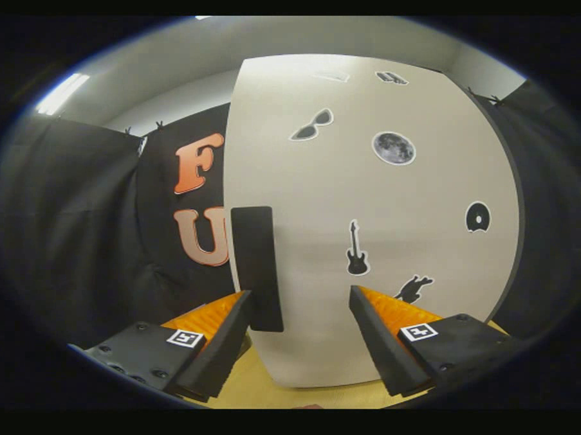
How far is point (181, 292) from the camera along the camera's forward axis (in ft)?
3.32

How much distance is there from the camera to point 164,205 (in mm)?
1016

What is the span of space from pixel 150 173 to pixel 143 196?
0.16 metres

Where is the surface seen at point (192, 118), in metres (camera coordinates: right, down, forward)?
(-0.570, -0.654, 0.992)

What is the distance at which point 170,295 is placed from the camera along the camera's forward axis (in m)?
1.02

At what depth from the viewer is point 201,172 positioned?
93.7 cm

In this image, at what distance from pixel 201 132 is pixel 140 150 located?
0.58 metres

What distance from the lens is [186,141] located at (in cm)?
97.8

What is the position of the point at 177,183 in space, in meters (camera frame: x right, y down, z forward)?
(-0.598, -0.208, 0.987)

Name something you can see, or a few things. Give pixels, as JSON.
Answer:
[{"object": "cabinet door", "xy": [370, 225]}, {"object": "dark handle", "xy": [257, 267]}, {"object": "desk", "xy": [267, 396]}]

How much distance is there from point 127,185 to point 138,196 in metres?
0.12

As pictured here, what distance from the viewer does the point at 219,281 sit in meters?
0.93

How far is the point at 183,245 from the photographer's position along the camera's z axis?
0.98 m

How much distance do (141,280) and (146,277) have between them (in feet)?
0.14

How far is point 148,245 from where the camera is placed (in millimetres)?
1044
